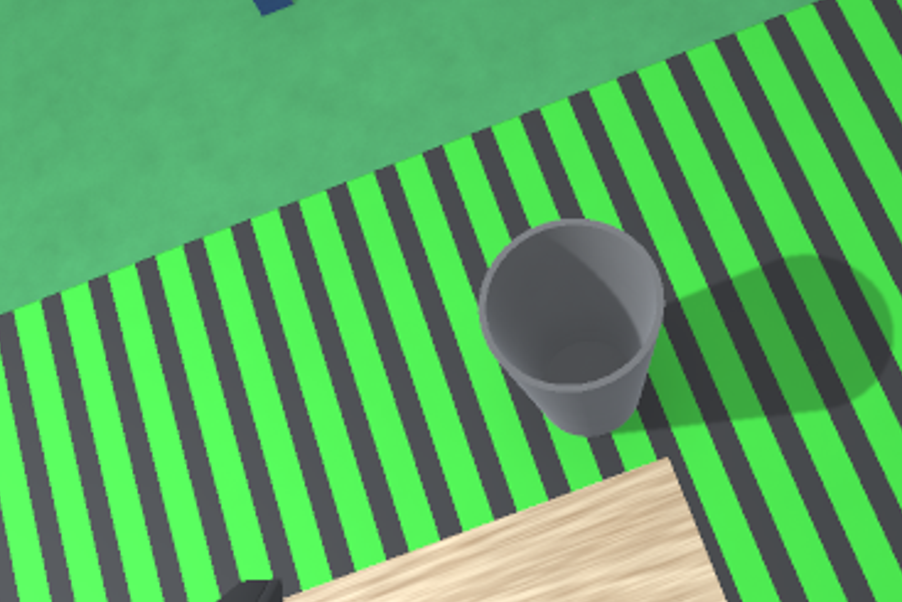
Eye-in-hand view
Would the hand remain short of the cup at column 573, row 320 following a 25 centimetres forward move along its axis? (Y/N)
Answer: Y
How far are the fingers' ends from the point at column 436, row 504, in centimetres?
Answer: 34.8 centimetres
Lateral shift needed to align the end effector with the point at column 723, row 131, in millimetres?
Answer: 88 millimetres right
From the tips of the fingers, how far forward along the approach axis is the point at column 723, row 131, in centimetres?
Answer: 41.9 centimetres
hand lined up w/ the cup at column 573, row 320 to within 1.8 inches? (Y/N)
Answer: Y
